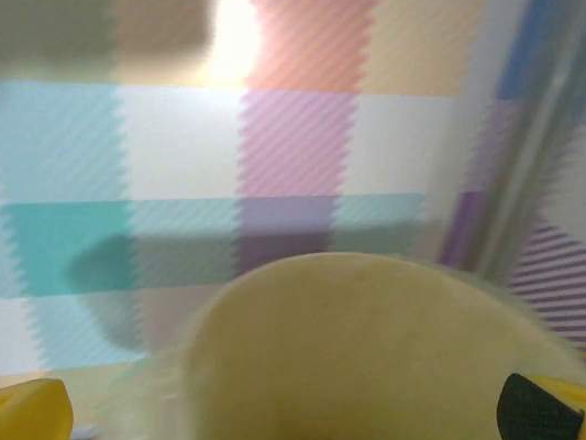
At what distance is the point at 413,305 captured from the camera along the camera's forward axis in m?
0.338

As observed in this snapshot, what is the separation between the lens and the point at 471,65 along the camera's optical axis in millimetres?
353

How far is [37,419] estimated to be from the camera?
3.10 inches

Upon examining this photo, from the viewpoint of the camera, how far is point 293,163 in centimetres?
35.4

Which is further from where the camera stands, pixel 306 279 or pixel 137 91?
pixel 306 279

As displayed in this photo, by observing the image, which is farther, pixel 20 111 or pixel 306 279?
pixel 306 279

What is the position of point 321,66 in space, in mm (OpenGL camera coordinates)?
(21, 112, -321)

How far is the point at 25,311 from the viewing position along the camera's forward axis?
1.159ft

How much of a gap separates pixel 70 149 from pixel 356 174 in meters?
0.225

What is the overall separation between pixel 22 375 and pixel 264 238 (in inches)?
10.22

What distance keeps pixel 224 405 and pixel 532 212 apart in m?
0.325

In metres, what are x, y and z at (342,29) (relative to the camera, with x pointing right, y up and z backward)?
(0.035, 0.135, -0.312)

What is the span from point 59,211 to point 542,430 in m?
0.331

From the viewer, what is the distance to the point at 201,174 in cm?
33.7

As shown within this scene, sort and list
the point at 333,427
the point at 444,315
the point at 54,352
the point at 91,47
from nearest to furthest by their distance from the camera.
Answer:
the point at 91,47 < the point at 444,315 < the point at 54,352 < the point at 333,427

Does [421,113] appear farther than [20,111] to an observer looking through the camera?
Yes

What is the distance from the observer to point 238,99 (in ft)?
1.036

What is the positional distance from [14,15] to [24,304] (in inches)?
8.76

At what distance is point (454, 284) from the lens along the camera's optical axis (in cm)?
32.7

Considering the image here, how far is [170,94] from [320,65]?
0.360 ft

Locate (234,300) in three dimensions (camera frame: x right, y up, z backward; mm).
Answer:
(-43, -60, -316)

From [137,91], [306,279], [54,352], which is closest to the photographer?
[137,91]

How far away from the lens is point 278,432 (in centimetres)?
43.4
